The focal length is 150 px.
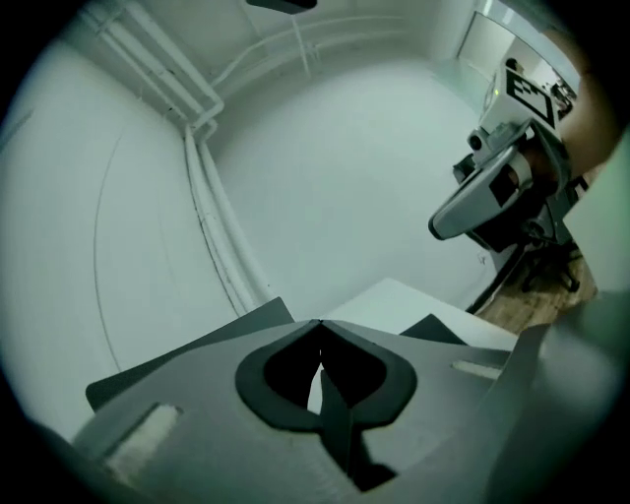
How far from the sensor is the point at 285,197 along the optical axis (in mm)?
1118

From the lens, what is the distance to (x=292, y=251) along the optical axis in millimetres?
1076

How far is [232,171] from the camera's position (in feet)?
4.04

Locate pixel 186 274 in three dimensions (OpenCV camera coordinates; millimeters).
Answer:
(-509, 97, 465)

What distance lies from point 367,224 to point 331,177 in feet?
1.50

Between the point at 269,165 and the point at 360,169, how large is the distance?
0.78 meters

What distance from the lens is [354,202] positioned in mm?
1031

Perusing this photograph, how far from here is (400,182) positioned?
38.81 inches

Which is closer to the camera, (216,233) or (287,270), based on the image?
(216,233)

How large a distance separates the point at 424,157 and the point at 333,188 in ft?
2.78

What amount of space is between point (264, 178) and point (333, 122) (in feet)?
2.67

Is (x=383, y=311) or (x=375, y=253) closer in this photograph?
(x=383, y=311)

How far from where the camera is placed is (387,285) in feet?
2.52

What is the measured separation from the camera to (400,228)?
96.5 cm

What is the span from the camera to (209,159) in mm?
999

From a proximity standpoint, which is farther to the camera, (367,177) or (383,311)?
(367,177)

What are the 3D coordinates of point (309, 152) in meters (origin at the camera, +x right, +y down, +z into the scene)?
(-0.063, -0.820, 1.117)
